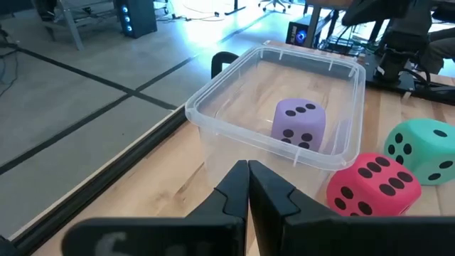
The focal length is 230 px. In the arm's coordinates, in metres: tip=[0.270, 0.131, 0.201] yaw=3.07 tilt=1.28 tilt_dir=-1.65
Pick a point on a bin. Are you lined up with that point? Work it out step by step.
Bin: pixel (226, 147)
Where the gripper would land if it went straight down: below the image
Gap right in the image ~ -0.013 m
Gap up in the image ~ 0.123 m
Image right, in the arm's axes = (cos(yaw), sin(yaw)) = (cos(3.07), sin(3.07)) = (-0.997, 0.072)
Image up, in the arm's axes = (-sin(yaw), cos(yaw)) = (-0.072, -0.997)
Move = gap right * image right + gap up * image up = -0.013 * (-0.997, 0.072) + 0.123 * (-0.072, -0.997) = (0.004, -0.124) m
New position = tip + move = (0.270, 0.131) + (0.004, -0.124) = (0.274, 0.007) m
Distance to move = sqrt(0.004**2 + (-0.124)**2) = 0.124 m
Lined up (within 0.02 m)? 0.124 >= 0.02, so no
